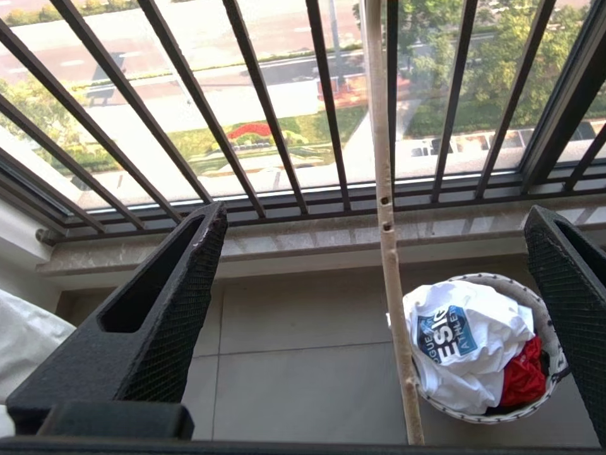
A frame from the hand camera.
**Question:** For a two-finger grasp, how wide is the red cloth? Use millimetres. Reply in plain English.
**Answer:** The width of the red cloth is 96mm.

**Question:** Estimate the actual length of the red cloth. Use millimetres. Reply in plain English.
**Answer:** Judging from the image, the red cloth is about 148mm long.

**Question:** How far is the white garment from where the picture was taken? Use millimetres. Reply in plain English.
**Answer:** From where the picture was taken, the white garment is about 921mm away.

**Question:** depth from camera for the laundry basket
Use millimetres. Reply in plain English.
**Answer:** The z-distance from the camera to the laundry basket is 1062mm.

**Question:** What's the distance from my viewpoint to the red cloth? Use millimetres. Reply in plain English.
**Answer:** The depth of the red cloth is 928mm.

